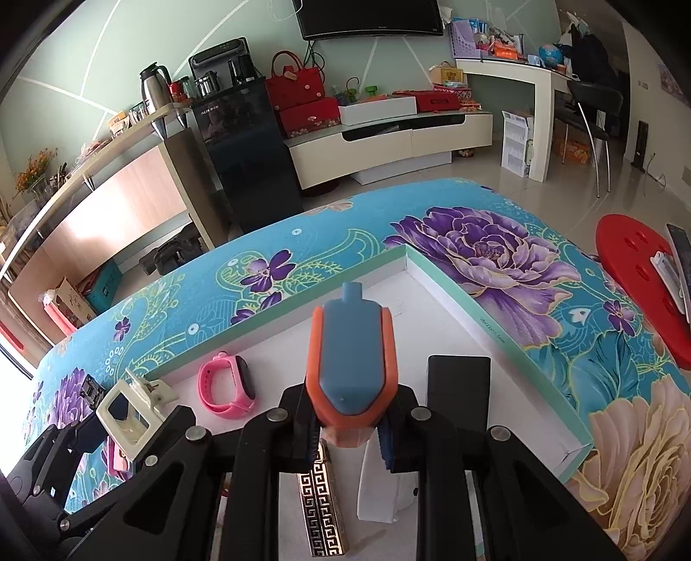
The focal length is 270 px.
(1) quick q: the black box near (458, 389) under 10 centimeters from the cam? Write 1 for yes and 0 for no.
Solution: 0
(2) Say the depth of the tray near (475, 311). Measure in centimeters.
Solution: approx. 18.2 centimeters
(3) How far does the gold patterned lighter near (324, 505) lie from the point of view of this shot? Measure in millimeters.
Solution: approx. 120 millimeters
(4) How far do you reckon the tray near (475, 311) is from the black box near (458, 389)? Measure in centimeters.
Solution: approx. 6.7 centimeters
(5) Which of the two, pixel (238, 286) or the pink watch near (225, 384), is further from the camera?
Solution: pixel (238, 286)
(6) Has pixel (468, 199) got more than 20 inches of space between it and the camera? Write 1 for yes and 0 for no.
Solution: 0
